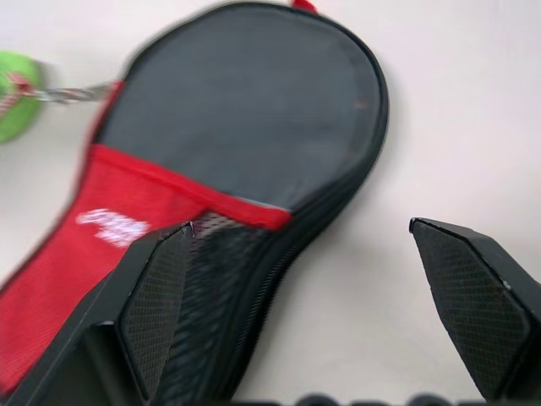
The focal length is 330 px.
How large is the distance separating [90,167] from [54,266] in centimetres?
6.3

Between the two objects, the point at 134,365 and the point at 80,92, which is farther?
the point at 80,92

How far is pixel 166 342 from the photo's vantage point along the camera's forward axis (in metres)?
0.079

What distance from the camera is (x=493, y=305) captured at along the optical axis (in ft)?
0.218

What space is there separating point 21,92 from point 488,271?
1.057ft

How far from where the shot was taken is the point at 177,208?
0.629 feet

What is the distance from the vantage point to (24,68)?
0.269 metres

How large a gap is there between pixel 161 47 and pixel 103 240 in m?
0.159

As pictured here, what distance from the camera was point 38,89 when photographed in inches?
10.46

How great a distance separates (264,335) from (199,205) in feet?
0.259

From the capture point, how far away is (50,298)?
0.596 ft

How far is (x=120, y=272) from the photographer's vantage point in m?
0.069

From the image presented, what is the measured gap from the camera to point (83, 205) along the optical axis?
7.92 inches

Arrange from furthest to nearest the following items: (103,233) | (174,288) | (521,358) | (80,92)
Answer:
(80,92), (103,233), (174,288), (521,358)

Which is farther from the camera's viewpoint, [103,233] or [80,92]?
[80,92]

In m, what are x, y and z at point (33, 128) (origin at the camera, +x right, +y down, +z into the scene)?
(-0.179, -0.057, 0.254)

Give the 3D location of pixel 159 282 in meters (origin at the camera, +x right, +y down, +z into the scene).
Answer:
(-0.024, 0.018, 0.076)

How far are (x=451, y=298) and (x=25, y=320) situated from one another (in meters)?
0.206

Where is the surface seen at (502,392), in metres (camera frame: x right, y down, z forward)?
(0.046, 0.037, 0.064)

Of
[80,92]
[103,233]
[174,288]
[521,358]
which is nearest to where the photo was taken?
[521,358]

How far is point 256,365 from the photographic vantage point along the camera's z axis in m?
0.166

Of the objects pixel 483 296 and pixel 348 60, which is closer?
pixel 483 296
